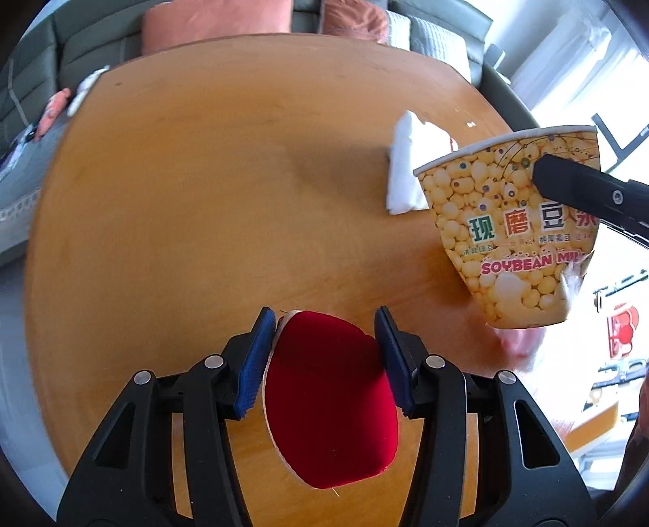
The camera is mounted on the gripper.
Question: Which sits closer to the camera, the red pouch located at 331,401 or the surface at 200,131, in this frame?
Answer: The red pouch located at 331,401

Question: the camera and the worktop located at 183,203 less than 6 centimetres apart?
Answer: No

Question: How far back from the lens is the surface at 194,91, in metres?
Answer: 0.194 metres

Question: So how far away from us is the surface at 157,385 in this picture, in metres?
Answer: 0.063 metres

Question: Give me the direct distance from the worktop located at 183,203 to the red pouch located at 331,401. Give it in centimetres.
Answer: 15.2 centimetres

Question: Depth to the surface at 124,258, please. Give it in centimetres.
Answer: 12.6 centimetres

